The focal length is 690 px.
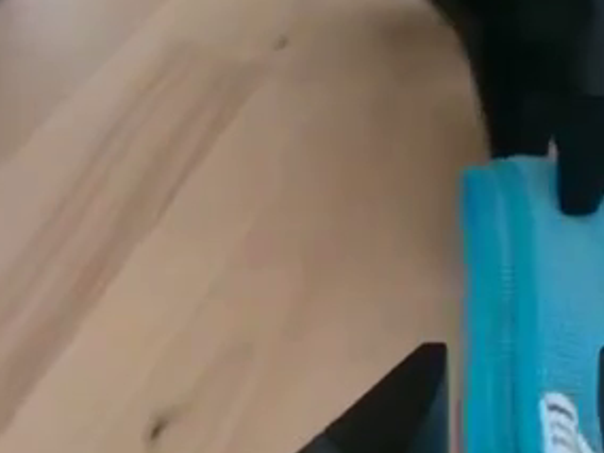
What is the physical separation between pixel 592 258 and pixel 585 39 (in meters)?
0.065

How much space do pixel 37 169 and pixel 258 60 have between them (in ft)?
0.268

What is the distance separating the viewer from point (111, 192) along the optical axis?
8.26 inches

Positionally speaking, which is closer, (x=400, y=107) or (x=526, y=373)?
(x=526, y=373)

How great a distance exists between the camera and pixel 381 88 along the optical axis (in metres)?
0.248

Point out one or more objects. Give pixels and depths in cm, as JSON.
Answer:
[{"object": "small white label", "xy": [568, 451], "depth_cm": 15.7}]

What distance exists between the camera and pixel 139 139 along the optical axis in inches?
8.81

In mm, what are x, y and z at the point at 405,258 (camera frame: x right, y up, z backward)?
(31, -9, -201)

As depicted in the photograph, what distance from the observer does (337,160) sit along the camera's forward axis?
22.4 centimetres

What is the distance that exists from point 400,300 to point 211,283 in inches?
2.01

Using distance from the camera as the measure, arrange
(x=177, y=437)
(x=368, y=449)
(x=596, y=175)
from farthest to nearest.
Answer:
(x=596, y=175) → (x=177, y=437) → (x=368, y=449)

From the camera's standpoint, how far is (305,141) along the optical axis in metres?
0.229

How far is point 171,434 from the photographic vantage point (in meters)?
0.165

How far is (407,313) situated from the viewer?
0.188 meters

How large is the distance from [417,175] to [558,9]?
68mm

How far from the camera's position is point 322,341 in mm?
182

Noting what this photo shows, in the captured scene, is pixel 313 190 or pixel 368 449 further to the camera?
pixel 313 190

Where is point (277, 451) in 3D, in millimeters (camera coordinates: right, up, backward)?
(-5, -53, -163)
